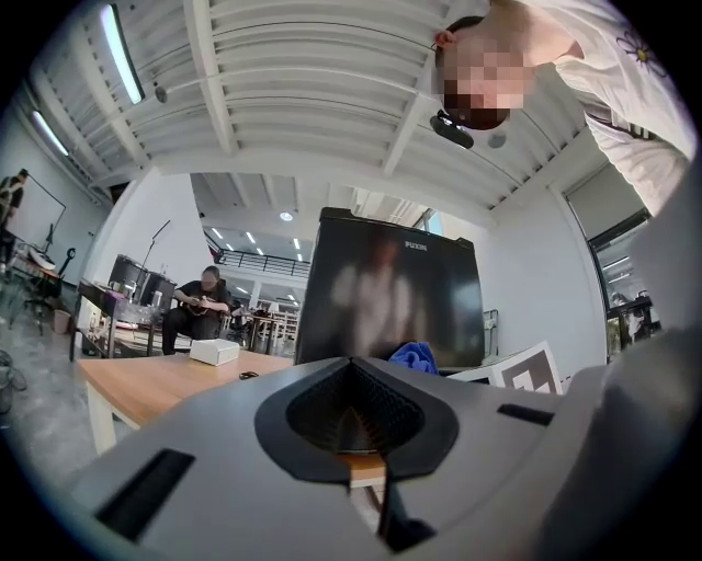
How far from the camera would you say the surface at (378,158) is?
Roughly 1.72 m from the viewpoint.
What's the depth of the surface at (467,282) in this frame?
Roughly 0.35 m from the viewpoint.
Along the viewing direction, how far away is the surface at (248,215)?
About 5.02 m from the camera.
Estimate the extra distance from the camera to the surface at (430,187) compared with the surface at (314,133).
Depth difference is 0.46 m.
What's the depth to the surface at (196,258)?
3.45 m or so.
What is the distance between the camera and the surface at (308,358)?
Roughly 0.24 m.
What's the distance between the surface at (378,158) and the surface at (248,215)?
Roughly 5.11 m in a straight line.
